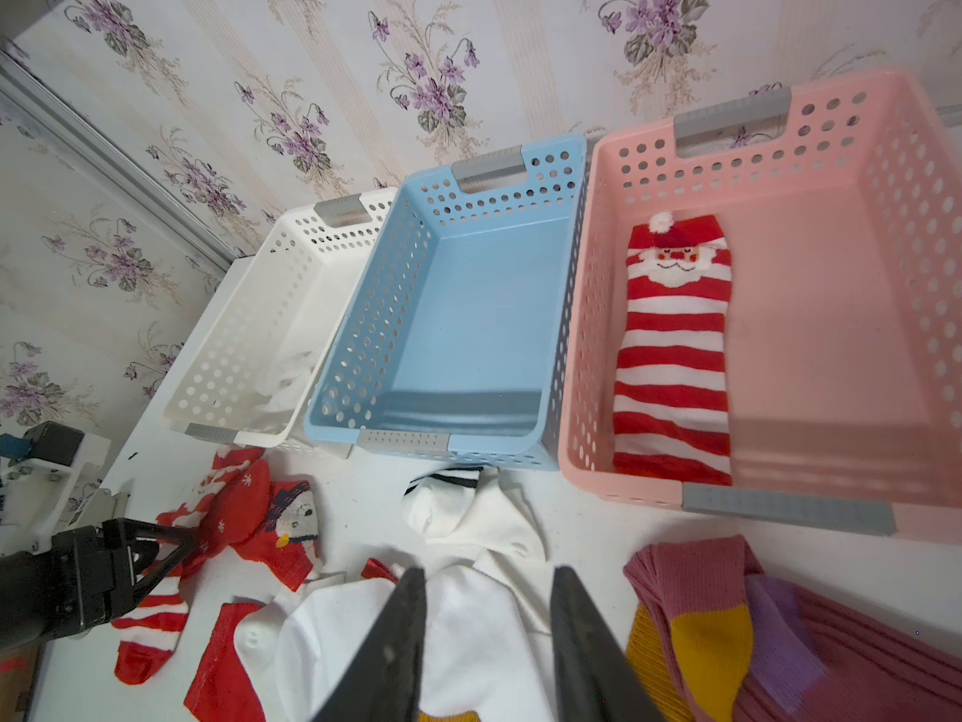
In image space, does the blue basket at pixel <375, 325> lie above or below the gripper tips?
Above.
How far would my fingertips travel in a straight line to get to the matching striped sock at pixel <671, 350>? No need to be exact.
About 27 centimeters.
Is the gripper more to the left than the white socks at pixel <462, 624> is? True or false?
False.
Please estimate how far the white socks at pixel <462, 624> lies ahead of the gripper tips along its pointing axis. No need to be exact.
About 11 centimeters.
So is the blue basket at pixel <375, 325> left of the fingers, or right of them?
Left.
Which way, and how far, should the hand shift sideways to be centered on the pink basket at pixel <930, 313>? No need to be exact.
Right 27 centimeters.
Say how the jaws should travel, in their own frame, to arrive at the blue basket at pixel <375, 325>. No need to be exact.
Left 11 centimeters, down 7 centimeters, forward 32 centimeters.
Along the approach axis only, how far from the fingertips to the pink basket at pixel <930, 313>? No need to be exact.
About 17 centimeters.
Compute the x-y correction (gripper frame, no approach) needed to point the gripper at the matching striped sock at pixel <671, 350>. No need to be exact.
Right 14 centimeters, down 5 centimeters.
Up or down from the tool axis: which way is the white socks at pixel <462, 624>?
Down.
